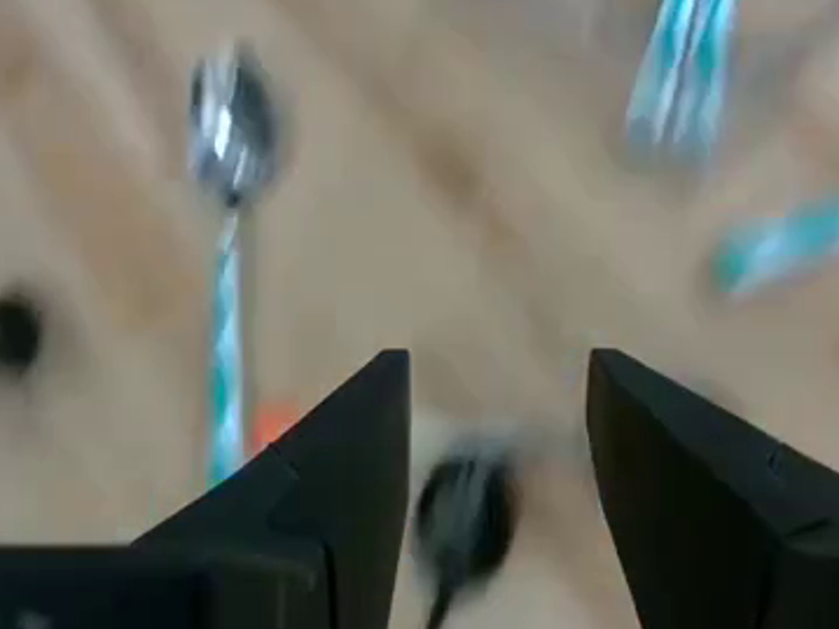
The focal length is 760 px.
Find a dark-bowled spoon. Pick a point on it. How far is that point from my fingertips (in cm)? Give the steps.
Where the fingertips would meet: at (518, 386), depth ~ 10.9 cm
Dark-bowled spoon: at (461, 522), depth ~ 25.6 cm
Ahead = object depth - fingertip depth = 25.6 - 10.9 = 14.7 cm
Right of the fingertips ~ -0.5 cm
Down from the fingertips ~ 7.1 cm
Distance = sqrt(ahead**2 + right**2 + down**2) = sqrt(14.7**2 + (-0.5)**2 + 7.1**2) = 16.3 cm
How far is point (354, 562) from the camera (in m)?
0.06
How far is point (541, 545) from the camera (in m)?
0.26
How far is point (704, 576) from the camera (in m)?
0.07
